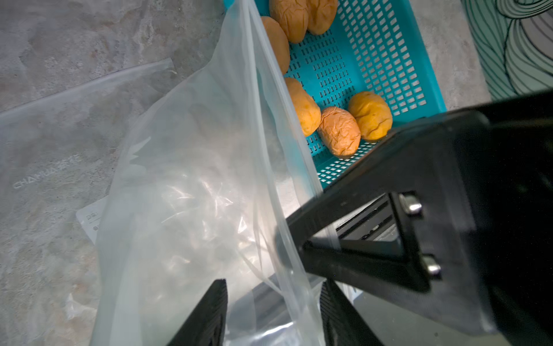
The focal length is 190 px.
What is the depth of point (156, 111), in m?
0.29
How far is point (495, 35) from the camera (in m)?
0.49
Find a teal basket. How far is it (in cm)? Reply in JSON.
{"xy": [369, 54], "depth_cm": 34.6}
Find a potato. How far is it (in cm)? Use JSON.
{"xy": [338, 131], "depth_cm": 31.0}
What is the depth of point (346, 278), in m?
0.09
